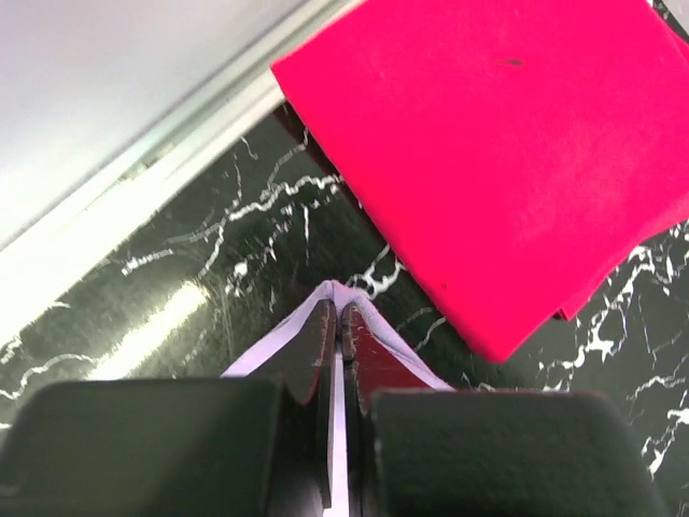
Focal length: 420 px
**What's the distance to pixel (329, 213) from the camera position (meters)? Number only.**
0.242

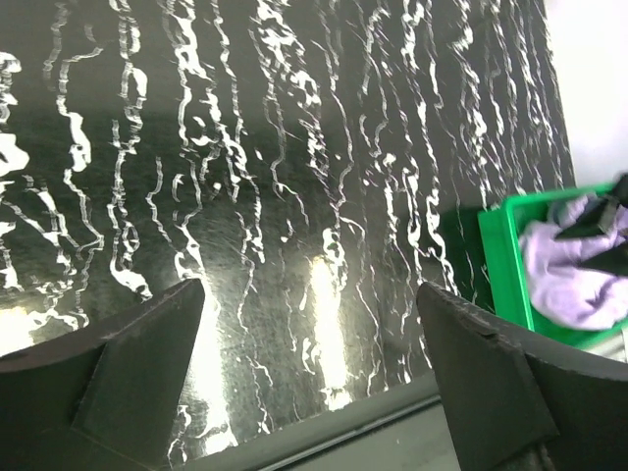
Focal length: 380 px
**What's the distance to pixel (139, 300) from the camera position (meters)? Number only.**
0.344

